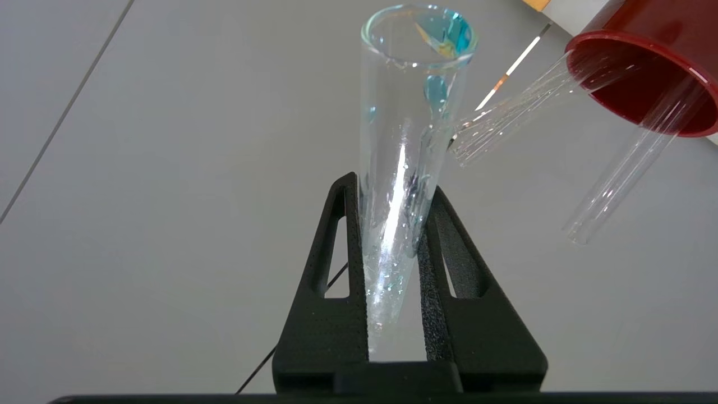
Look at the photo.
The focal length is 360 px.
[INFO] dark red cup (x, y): column 645, row 85
